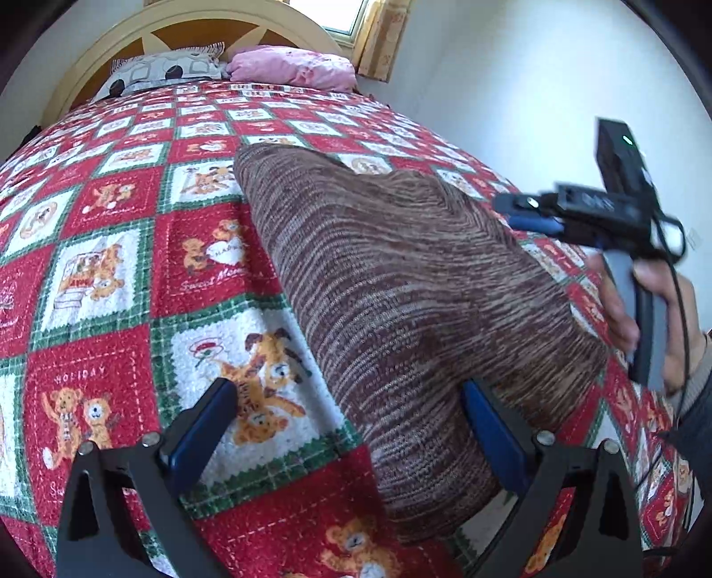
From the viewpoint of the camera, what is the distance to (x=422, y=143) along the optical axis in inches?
21.97

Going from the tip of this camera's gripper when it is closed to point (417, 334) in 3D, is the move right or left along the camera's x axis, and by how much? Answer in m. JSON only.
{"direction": "right", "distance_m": 0.026}

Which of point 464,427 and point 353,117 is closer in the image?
point 464,427

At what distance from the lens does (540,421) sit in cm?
11.0

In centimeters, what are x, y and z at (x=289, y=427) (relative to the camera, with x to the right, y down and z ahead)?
(-2.4, 5.2, 10.4)

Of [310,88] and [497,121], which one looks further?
[497,121]

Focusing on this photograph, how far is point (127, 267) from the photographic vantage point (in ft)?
0.416

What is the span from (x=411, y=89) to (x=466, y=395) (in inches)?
84.87

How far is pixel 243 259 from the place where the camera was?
0.158 meters

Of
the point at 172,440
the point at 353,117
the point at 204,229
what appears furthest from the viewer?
the point at 353,117

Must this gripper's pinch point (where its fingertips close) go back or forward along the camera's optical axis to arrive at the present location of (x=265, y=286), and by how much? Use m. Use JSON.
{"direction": "forward", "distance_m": 0.021}

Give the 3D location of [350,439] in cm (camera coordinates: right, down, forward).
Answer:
(0.1, 6.0, 10.9)

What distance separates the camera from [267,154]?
166 mm

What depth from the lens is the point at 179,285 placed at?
0.434 feet

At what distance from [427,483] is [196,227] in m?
0.199

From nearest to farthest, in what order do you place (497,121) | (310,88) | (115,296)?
1. (115,296)
2. (310,88)
3. (497,121)

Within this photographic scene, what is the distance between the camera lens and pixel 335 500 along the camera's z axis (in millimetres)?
88

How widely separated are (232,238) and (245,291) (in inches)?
1.89

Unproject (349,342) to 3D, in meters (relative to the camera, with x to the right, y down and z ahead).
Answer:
(0.001, 0.015, 0.102)

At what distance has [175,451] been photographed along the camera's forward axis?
6.0 centimetres

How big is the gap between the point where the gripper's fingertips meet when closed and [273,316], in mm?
48

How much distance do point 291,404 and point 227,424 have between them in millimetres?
30

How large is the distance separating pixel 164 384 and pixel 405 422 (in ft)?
0.334

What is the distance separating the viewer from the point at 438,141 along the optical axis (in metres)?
0.639

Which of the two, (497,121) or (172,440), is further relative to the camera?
(497,121)

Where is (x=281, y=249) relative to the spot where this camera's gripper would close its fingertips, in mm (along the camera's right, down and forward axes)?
(-34, -62, 4)

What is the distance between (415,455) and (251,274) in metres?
0.127
